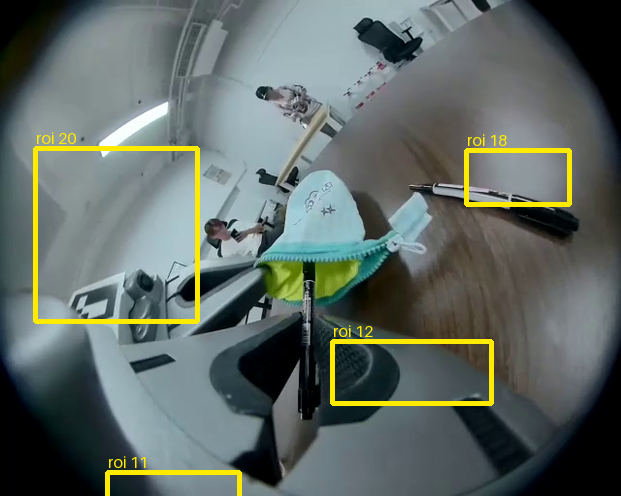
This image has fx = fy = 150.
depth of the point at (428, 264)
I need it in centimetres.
10.4 cm
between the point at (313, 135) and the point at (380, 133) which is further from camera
the point at (313, 135)
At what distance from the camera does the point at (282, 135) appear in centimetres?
272.1 cm
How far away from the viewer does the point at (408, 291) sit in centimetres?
11.3 cm
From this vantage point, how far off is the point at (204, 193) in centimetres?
260.4 cm
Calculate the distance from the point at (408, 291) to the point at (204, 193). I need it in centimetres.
355.7 cm
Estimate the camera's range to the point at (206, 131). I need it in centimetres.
253.1 cm
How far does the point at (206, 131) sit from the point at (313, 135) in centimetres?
329.2 cm
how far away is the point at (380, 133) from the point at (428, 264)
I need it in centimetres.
26.0 cm
